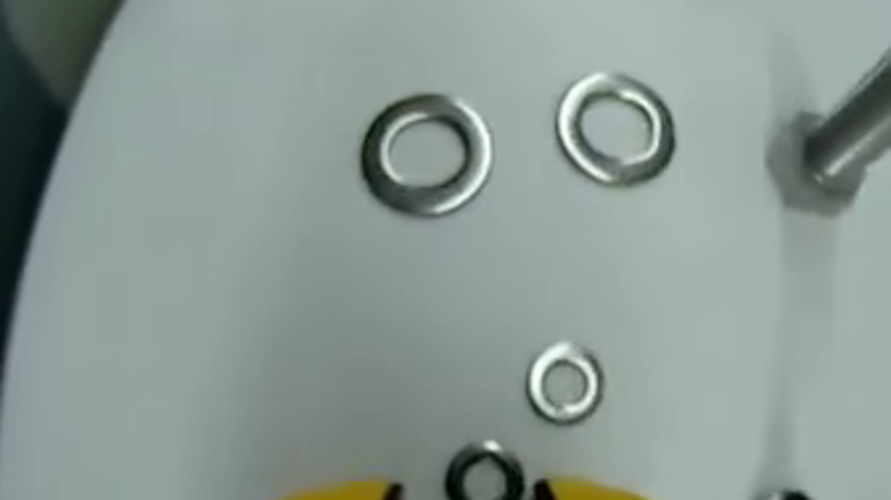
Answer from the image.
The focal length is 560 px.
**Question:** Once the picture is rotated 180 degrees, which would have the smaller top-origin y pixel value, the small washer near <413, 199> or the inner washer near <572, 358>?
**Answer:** the inner washer

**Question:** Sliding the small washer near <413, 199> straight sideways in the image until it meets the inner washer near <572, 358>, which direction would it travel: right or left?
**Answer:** right

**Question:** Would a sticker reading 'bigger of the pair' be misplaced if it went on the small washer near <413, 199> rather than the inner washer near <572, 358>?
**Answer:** no

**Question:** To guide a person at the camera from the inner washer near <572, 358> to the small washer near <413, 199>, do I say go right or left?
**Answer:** left

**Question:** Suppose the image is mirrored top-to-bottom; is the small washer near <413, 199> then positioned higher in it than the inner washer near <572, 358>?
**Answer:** no

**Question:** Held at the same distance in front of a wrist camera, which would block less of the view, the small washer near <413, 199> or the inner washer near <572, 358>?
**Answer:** the inner washer

